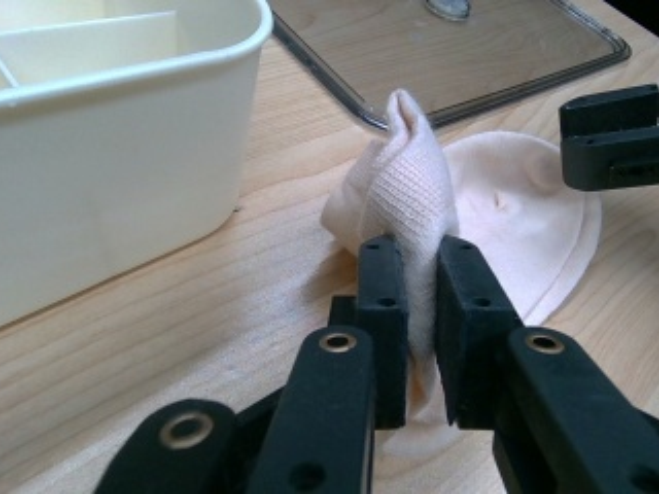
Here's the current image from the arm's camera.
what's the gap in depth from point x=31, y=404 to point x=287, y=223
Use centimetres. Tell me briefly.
Depth difference is 5.3 centimetres.

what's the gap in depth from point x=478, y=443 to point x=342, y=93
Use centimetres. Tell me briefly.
Depth difference is 9.2 centimetres.

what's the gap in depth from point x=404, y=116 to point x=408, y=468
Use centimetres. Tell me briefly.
Depth difference is 2.7 centimetres.

